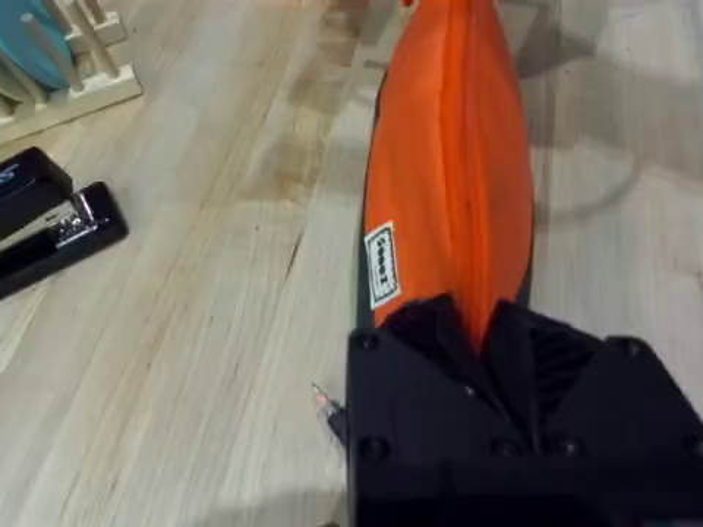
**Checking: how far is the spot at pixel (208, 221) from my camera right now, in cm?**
The depth is 31.8 centimetres.

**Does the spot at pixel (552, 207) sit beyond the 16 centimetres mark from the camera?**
yes

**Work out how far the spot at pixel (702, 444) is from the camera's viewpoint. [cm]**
It's 11.6 centimetres away.

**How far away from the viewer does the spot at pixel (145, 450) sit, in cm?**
Close to 25.5 centimetres.

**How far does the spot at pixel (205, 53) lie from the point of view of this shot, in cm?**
Around 39.3 centimetres.

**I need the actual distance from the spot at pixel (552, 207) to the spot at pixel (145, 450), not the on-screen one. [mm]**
Just about 250 millimetres.

